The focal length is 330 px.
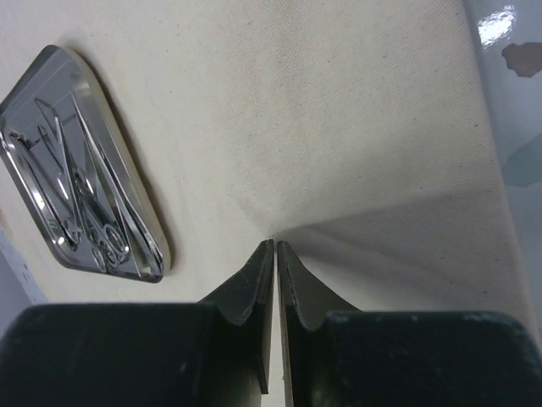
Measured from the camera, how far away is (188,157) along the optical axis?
0.17 m

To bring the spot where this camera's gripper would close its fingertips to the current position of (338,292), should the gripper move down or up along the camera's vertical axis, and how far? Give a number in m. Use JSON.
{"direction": "down", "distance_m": 0.019}

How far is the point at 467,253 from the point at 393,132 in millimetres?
46

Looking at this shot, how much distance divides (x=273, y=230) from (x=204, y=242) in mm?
61

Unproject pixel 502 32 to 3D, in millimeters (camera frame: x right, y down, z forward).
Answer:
(57, -45, 84)

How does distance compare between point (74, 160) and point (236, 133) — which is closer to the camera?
point (236, 133)

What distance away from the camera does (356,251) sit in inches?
5.25

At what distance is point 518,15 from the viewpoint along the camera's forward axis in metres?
0.08

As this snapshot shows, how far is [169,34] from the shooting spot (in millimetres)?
149

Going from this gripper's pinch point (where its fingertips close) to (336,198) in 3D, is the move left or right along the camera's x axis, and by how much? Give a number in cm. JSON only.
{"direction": "right", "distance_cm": 2.4}

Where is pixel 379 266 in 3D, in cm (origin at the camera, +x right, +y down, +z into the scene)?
(4.0, 2.3, 13.0)

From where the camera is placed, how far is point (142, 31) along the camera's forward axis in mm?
160

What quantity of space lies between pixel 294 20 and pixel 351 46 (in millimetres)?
23

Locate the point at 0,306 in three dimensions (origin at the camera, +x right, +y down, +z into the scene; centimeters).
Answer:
(-57.7, 20.3, 68.5)

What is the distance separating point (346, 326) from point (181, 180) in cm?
16.7

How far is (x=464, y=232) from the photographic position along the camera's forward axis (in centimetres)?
10.6

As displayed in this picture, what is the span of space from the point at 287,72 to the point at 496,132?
71 mm

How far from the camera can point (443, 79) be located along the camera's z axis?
0.10 metres

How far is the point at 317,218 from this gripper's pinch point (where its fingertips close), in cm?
2.5

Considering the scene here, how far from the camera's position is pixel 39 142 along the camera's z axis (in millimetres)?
284

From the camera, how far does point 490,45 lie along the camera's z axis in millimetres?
86

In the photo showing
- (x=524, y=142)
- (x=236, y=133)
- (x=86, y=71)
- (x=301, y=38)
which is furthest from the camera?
(x=86, y=71)

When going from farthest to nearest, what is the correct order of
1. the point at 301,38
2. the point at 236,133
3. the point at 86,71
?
the point at 86,71
the point at 236,133
the point at 301,38

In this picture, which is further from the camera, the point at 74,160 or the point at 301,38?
the point at 74,160

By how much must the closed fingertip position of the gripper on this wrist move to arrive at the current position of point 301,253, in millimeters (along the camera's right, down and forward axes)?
(12, 3, 2)

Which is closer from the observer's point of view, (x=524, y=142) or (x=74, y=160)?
(x=524, y=142)
